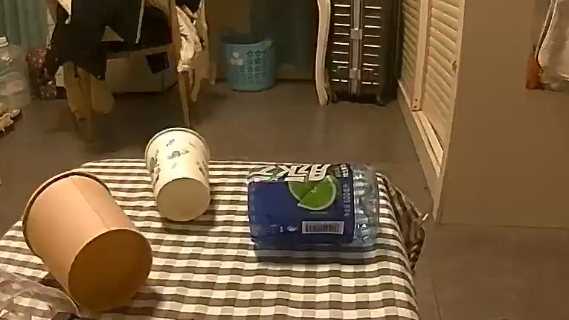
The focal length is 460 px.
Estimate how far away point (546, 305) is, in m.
1.03
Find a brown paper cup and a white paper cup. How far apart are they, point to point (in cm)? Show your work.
Brown paper cup: at (76, 225), depth ≈ 31.1 cm
White paper cup: at (175, 155), depth ≈ 45.2 cm
Offset across the image ≈ 7.4 cm
Depth offset = 45.2 − 31.1 = 14.1 cm
Distance = √(offset across the image² + depth offset²) = √(7.4² + 14.1²) = 15.9 cm
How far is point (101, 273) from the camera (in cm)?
31.8
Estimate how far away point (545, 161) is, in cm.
123.7
